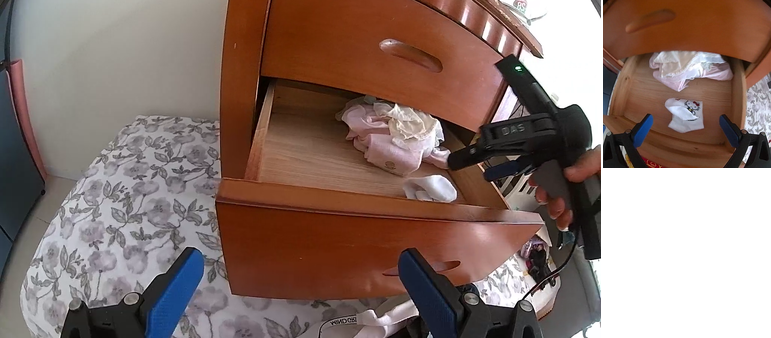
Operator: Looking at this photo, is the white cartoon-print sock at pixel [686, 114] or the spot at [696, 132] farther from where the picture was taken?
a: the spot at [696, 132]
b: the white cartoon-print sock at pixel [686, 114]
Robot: a
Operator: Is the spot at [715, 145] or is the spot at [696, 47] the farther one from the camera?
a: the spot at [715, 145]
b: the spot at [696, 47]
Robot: a
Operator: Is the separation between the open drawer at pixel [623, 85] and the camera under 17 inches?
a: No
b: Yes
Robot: b
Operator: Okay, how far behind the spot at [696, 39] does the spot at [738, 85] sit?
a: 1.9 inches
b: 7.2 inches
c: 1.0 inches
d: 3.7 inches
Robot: a
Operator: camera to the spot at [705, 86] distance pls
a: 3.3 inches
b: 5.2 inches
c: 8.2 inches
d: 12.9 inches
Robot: c
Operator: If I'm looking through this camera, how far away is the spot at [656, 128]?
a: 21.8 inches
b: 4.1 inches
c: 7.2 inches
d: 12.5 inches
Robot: c
